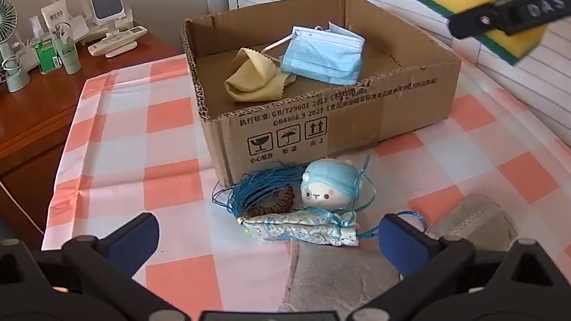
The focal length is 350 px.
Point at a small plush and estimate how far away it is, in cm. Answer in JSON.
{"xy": [331, 184], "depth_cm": 24.7}
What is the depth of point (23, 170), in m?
0.512
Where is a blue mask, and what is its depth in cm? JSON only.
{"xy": [328, 56], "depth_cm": 37.6}
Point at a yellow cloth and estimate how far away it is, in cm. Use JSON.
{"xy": [258, 79], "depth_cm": 37.1}
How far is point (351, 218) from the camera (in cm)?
22.2
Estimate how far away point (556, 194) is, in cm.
24.9
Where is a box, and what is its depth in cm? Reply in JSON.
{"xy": [406, 88], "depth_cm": 29.3}
